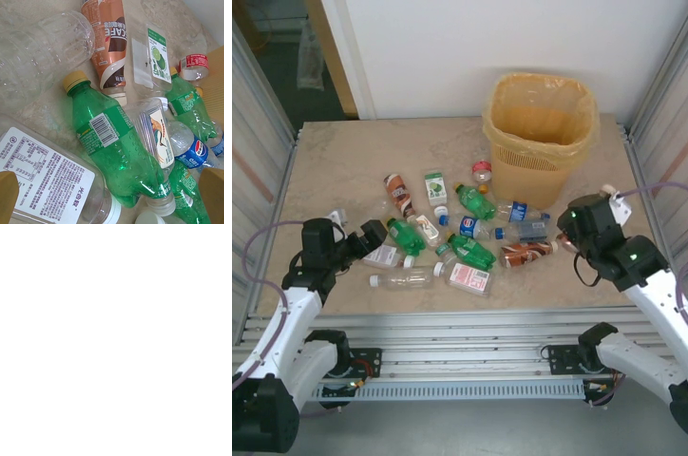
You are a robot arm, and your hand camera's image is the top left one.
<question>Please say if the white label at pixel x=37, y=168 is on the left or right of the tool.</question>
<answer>left</answer>
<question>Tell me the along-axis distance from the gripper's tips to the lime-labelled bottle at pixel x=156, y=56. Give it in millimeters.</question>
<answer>~252 mm</answer>
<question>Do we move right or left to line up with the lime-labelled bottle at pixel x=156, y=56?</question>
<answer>right</answer>
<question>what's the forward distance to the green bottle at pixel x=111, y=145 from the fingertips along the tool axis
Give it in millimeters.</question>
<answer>~79 mm</answer>
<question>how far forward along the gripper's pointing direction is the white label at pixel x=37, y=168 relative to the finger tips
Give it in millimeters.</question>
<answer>~46 mm</answer>
